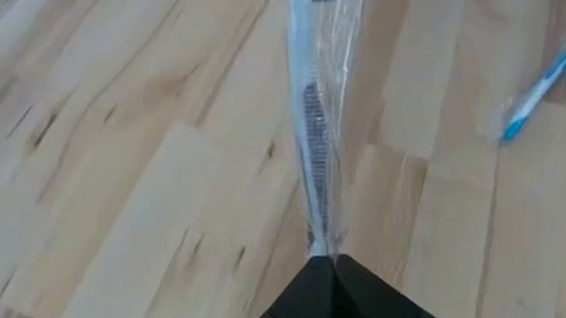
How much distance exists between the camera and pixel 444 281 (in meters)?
0.26

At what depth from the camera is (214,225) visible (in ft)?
0.90

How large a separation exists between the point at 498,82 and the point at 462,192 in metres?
0.10

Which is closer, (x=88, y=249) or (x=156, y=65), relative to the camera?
(x=88, y=249)

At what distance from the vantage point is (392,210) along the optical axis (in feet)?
0.92

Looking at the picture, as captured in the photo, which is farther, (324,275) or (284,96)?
(284,96)

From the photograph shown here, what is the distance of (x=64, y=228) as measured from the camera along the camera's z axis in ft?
0.90

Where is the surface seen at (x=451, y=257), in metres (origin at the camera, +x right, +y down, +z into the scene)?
(0.101, 0.059, 0.263)

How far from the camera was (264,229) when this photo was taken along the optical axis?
0.897 ft

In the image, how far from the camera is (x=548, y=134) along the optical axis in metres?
0.31

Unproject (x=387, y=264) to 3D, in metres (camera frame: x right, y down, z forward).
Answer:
(0.062, 0.062, 0.261)

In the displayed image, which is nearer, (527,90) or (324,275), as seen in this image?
(324,275)

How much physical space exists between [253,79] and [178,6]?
0.10 metres

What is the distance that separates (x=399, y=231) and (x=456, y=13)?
0.689 feet

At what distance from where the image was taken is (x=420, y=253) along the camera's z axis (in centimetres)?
26.5

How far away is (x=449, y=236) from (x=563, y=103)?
5.82 inches

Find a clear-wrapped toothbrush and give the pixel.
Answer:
(317, 135)

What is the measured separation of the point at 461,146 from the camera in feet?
1.01
